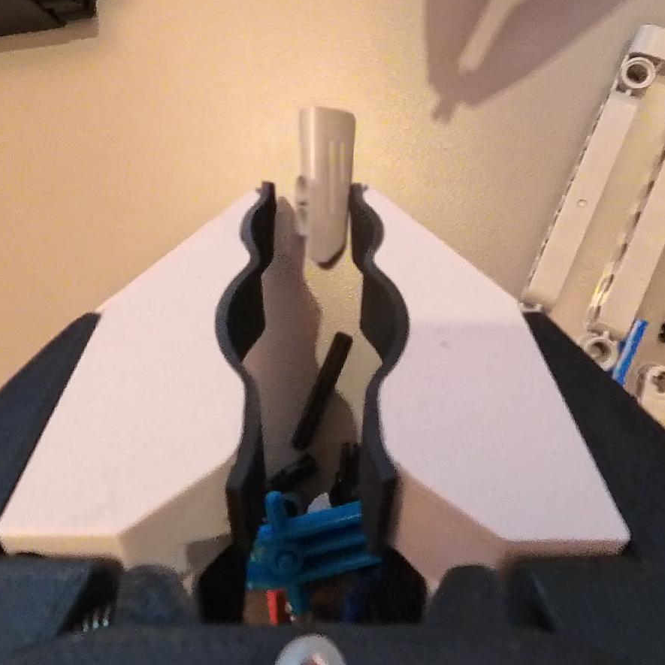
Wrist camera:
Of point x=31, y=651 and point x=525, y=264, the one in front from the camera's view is point x=31, y=651.
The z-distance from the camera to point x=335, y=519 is 14.5 cm.
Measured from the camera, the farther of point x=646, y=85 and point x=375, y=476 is point x=646, y=85.
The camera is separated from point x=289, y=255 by 15.7 cm.
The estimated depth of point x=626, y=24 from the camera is 14.4 cm.
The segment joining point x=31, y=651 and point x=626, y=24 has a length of 16.9 cm.
